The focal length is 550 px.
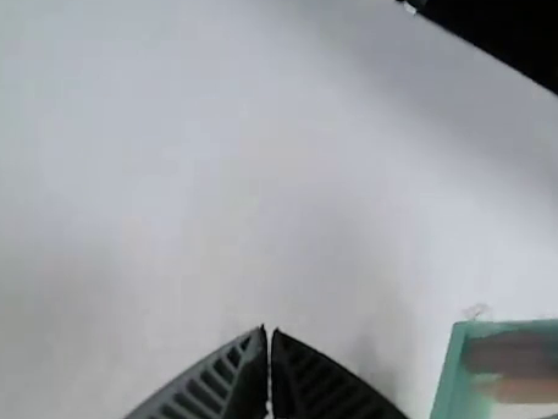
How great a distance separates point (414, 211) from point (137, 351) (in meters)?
0.17

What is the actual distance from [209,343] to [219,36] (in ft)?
0.64

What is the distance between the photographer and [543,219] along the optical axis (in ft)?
1.07

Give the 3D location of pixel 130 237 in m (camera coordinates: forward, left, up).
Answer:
(0.257, 0.069, -0.013)

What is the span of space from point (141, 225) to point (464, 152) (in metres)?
0.20

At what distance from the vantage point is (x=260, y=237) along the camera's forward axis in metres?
0.27

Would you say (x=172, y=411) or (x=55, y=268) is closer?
(x=172, y=411)

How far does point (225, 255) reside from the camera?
26.3 cm

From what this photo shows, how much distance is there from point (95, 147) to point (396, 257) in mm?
162

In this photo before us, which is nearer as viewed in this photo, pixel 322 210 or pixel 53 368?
pixel 53 368

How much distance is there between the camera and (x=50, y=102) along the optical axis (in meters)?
0.29

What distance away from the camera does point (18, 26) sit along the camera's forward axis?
31.1 cm

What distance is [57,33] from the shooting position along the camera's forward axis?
31.4cm

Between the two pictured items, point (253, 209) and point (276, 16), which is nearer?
point (253, 209)

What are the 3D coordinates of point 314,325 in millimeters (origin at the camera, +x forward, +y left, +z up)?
(254, -16, -54)

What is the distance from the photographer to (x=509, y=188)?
1.094ft

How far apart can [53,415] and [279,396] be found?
130 millimetres

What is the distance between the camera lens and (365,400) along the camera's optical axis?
0.328ft

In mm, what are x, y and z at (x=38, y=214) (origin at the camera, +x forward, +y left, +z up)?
(253, 108, -2)

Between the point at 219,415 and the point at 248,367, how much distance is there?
0.02 m

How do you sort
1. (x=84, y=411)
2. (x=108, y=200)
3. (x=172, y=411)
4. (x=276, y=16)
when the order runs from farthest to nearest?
1. (x=276, y=16)
2. (x=108, y=200)
3. (x=84, y=411)
4. (x=172, y=411)

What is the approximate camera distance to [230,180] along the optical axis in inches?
11.36

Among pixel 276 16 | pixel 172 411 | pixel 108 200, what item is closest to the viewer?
pixel 172 411
